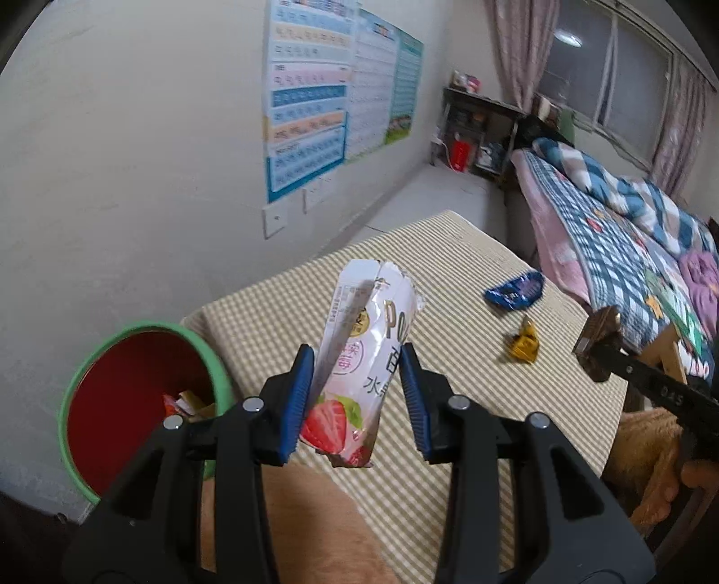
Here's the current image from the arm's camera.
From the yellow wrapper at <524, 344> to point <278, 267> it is 70.7 cm.
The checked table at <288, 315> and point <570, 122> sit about 282.6 cm from each other.
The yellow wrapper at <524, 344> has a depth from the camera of 30.9 cm.
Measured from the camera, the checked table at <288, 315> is 34.8 cm away.
